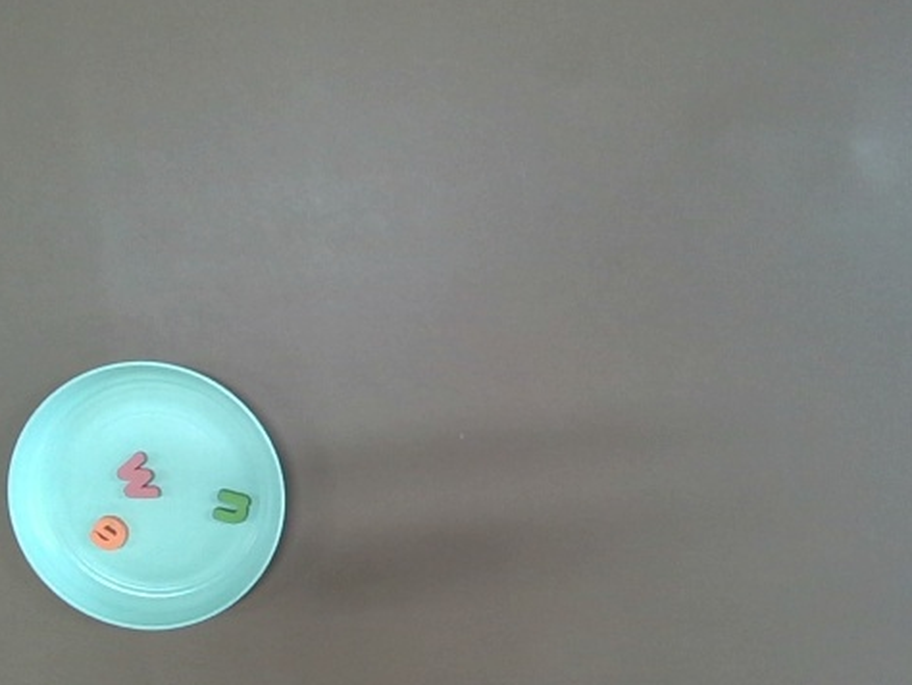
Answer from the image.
How wide should I open the fingers to get around the blue plate seen at (147,495)?
A) 19.7 cm
B) 41.5 cm

A) 19.7 cm

